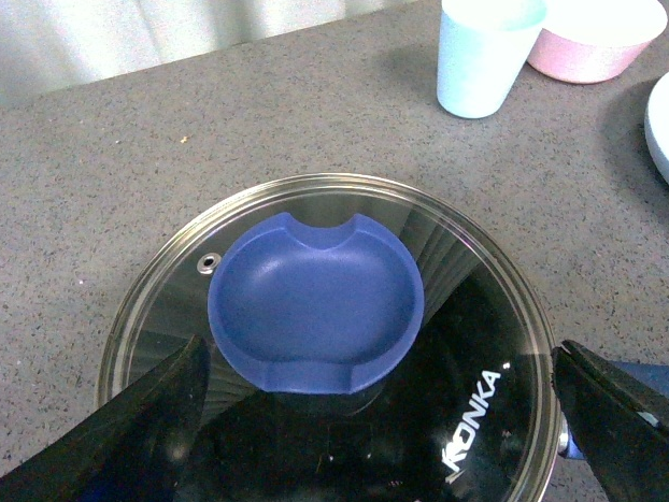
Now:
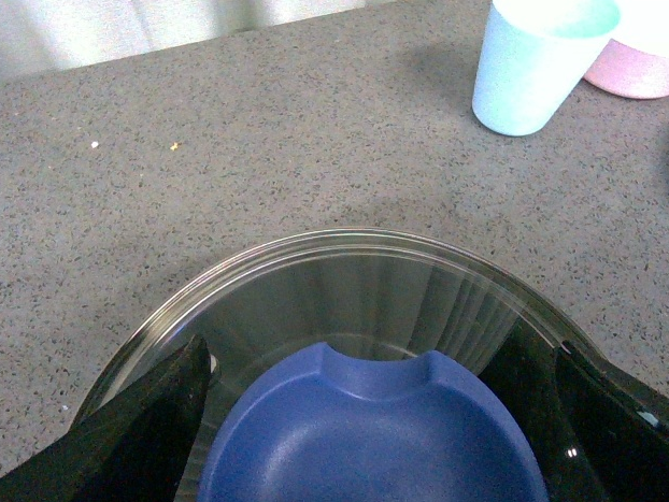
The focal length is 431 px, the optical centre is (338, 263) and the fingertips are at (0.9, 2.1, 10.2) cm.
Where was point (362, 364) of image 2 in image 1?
[316, 230]
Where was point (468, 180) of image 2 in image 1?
[433, 155]
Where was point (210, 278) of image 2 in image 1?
[215, 213]
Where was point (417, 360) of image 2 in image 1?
[348, 223]
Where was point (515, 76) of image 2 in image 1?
[465, 66]
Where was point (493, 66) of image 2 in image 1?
[446, 58]
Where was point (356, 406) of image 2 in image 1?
[310, 251]
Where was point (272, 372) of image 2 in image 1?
[253, 230]
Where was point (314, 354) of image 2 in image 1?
[280, 218]
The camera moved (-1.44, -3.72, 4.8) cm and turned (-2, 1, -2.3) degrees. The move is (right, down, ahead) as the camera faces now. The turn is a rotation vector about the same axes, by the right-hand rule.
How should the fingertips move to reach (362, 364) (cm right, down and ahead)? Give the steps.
Same point in image 1: (316, 230)
Lens distortion: small
With the camera's turn undone = (316, 230) rotated by (2, -1, 2.3) degrees = (310, 214)
Parallax in y = 214 − 364 = -150 px
Pixels from centre = 214 − 263 = -49 px
Depth = (focal length × move down − pixels from centre × move ahead) / parallax = (431 × (-3.72) − (-49) × 4.8) / (-150) = (-1603.32 − (-235.2)) / (-150) = -1368.12 / (-150) = 9.1 cm
Right of the camera = (x − centre x) × depth / focal length = (362 − 338) × 9.1 / 431 = 0.5 cm
Down from the camera = (y − centre y) × depth / focal length = (364 − 263) × 9.1 / 431 = 2.1 cm
Offset = (right, down, depth) − fingertips = (0.5, 2.1, 9.1) − (0.9, 2.1, 10.2) = (-0.4, 0.0, -1.1) cm
Between the fingers? yes
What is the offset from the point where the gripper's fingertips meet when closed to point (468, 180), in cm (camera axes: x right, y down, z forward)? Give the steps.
Same point in image 1: (433, 155)
Lens distortion: small
With the camera's turn undone = (433, 155) rotated by (2, -1, 2.3) degrees = (431, 143)
Parallax in x = 431 − 468 = -37 px
Pixels from centre = 431 − 338 = 93 px
Depth = (focal length × move right − pixels from centre × move ahead) / parallax = (431 × (-1.44) − 93 × 4.8) / (-37) = (-620.64 − 446.4) / (-37) = -1067.04 / (-37) = 28.8 cm
Right of the camera = (x − centre x) × depth / focal length = (468 − 338) × 28.8 / 431 = 8.7 cm
Down from the camera = (y − centre y) × depth / focal length = (180 − 263) × 28.8 / 431 = -5.5 cm
Offset = (right, down, depth) − fingertips = (8.7, -5.5, 28.8) − (0.9, 2.1, 10.2) = (7.8, -7.6, 18.6) cm
Between the fingers? no
